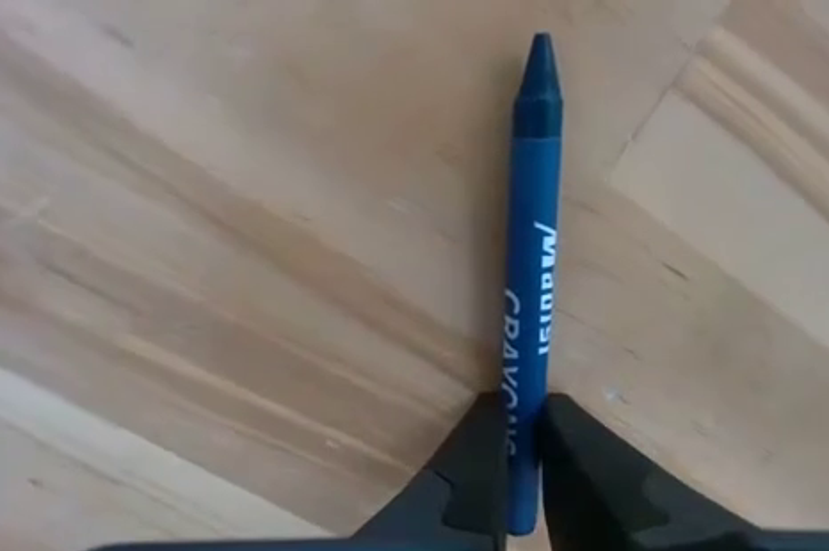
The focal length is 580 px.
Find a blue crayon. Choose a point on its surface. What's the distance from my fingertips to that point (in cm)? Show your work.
Where the fingertips would meet: at (529, 419), depth: about 10.9 cm
Blue crayon: at (534, 231), depth: about 8.6 cm
Forward = object depth - fingertip depth = 8.6 - 10.9 = -2.3 cm
Right of the fingertips: about -0.1 cm
Down from the fingertips: about -3.2 cm
Distance = sqrt(forward^2 + right^2 + down^2) = sqrt((-2.3)^2 + (-0.1)^2 + (-3.2)^2) = 3.9 cm
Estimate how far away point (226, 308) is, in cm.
9.6
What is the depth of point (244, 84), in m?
0.08
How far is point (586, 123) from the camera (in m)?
0.09
